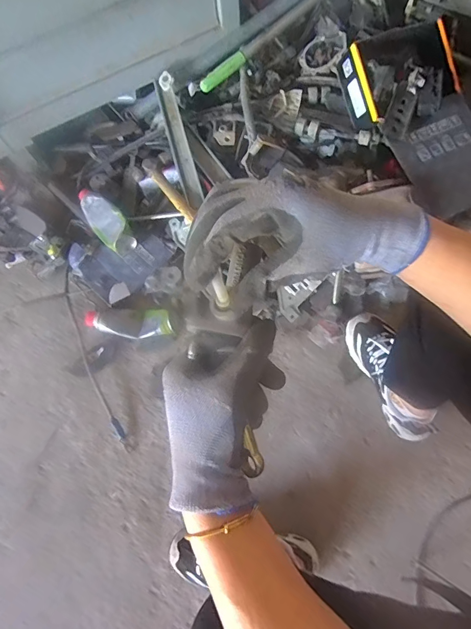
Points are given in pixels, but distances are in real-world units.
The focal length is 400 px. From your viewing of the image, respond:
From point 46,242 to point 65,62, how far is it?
0.388 meters

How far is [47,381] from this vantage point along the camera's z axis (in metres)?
0.888

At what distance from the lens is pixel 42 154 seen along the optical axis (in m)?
1.010

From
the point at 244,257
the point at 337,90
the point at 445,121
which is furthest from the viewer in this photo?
the point at 337,90

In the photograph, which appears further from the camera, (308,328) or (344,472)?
(308,328)

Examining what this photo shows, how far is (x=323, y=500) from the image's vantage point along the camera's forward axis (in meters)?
0.778

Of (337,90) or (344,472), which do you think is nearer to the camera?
(344,472)

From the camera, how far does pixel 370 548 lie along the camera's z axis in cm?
74.0

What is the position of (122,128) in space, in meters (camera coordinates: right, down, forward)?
(-0.294, -0.482, 1.027)

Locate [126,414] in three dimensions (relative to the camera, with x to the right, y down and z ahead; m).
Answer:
(-0.233, 0.215, 0.847)

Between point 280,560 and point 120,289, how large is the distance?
0.690m

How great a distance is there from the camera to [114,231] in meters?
0.897

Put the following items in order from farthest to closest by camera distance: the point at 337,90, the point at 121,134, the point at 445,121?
the point at 121,134 → the point at 337,90 → the point at 445,121

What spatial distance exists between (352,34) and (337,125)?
0.220 metres

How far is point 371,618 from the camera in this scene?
0.369 metres

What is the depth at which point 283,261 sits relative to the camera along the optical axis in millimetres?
276

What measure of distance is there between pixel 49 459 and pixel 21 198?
64.4cm

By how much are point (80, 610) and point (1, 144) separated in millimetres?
984

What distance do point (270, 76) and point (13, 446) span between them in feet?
3.287

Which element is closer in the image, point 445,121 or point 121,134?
point 445,121

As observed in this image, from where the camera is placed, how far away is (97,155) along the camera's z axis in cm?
101.6

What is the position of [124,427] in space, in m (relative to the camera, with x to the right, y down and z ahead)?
(-0.235, 0.238, 0.835)

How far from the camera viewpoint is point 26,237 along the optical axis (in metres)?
0.984
